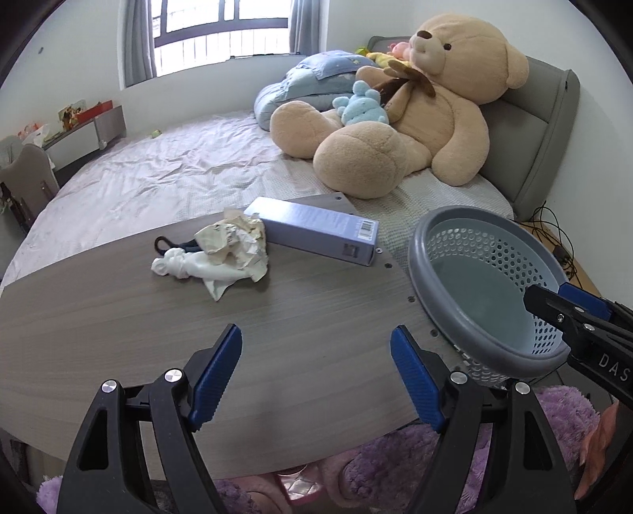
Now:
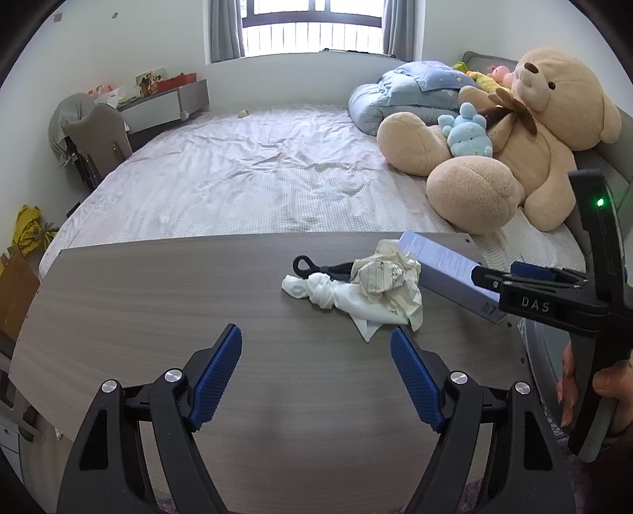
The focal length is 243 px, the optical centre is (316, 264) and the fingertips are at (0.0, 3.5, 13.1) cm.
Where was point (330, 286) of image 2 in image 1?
[182, 256]
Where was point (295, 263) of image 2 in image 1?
[156, 244]
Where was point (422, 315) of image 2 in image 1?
[265, 266]
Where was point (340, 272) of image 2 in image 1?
[194, 245]
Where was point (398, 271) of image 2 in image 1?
[231, 229]
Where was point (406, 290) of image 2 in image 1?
[241, 244]
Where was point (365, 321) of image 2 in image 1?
[213, 281]
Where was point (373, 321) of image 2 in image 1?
[222, 280]
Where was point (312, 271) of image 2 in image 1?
[170, 248]
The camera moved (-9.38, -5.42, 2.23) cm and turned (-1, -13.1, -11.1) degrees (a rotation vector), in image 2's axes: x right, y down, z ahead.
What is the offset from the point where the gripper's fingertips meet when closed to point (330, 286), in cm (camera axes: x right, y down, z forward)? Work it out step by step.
Same point in image 1: (182, 256)
Lens distortion: too large to triangulate
Depth by eye ≈ 22.9 cm
Right of the camera = (x - centre x) · depth / focal length = (330 - 316) · 22.9 / 243 = 1.3 cm
Down from the camera = (y - centre y) · depth / focal length = (286 - 264) · 22.9 / 243 = 2.1 cm
Offset = (right, down, depth) - fingertips = (1.3, 2.1, 22.9) - (0.0, 3.5, 13.1) = (1.3, -1.4, 9.8) cm
Would the fingertips close on that exact spot? no
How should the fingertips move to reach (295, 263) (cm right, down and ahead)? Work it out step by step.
Same point in image 1: (156, 244)
Lens distortion: too large to triangulate
Depth by eye ≈ 24.2 cm
Right of the camera = (x - centre x) · depth / focal length = (295 - 316) · 24.2 / 243 = -2.1 cm
Down from the camera = (y - centre y) · depth / focal length = (263 - 264) · 24.2 / 243 = -0.1 cm
Offset = (right, down, depth) - fingertips = (-2.1, -0.1, 24.2) - (0.0, 3.5, 13.1) = (-2.1, -3.6, 11.1) cm
Would the fingertips close on that exact spot? no
